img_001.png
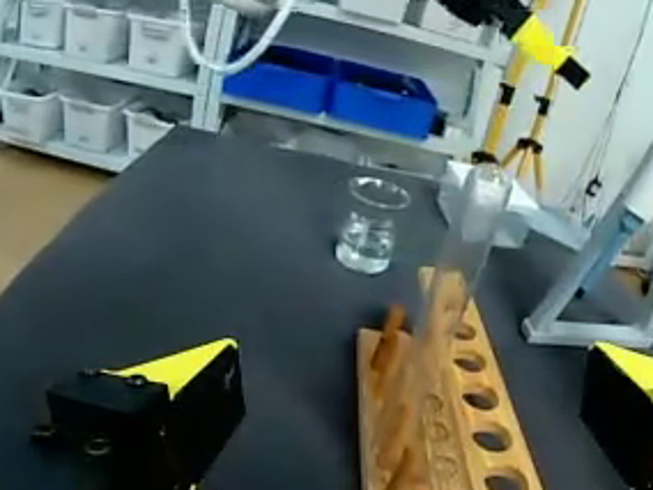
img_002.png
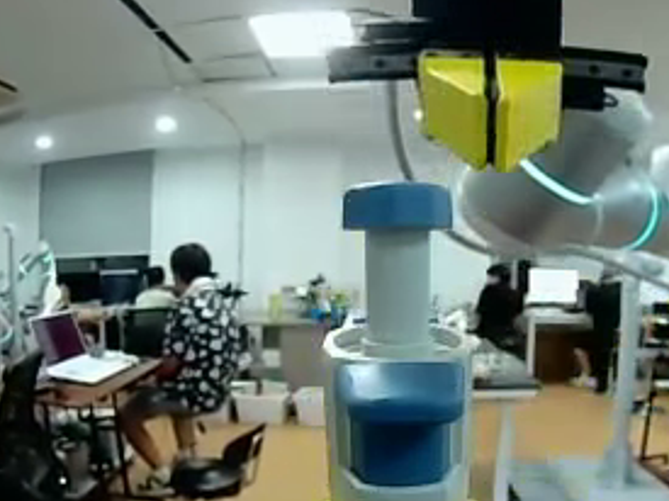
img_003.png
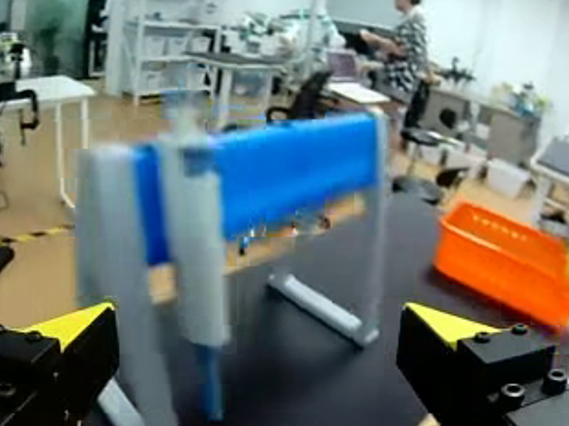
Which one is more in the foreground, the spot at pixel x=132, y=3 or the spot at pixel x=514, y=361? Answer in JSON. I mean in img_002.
{"result": "spot at pixel x=514, y=361"}

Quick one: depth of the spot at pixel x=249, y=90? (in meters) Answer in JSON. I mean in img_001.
{"result_m": 1.82}

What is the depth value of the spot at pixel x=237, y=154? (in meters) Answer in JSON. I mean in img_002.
{"result_m": 5.52}

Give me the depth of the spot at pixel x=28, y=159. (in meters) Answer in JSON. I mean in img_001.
{"result_m": 2.08}

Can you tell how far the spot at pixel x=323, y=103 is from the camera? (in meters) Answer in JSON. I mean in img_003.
{"result_m": 2.02}

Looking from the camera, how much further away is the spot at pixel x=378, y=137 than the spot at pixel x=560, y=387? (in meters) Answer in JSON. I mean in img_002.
{"result_m": 0.71}

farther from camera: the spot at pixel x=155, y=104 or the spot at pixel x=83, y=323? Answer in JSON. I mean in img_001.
{"result": "spot at pixel x=155, y=104"}

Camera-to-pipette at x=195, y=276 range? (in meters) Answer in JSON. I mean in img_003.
{"result_m": 0.20}

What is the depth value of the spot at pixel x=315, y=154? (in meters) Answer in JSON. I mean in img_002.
{"result_m": 5.35}

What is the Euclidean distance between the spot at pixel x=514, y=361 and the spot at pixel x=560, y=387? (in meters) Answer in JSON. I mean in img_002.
{"result_m": 3.22}

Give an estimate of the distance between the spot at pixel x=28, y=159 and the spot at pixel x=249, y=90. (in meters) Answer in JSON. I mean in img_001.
{"result_m": 1.25}

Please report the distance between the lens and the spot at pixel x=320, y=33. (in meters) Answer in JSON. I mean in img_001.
{"result_m": 2.20}

